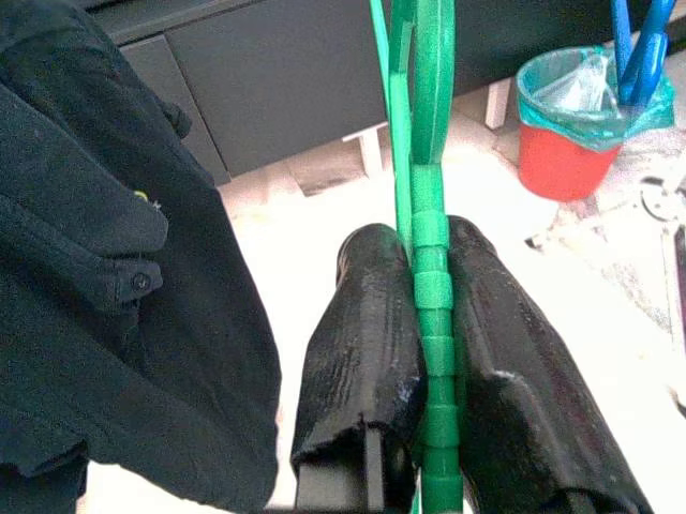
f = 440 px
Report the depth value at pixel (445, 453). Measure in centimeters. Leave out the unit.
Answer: 6.5
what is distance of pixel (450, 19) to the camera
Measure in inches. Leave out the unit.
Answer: 2.7
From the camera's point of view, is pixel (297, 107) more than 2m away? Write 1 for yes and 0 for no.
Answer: 0
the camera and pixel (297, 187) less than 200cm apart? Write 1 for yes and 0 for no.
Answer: 1
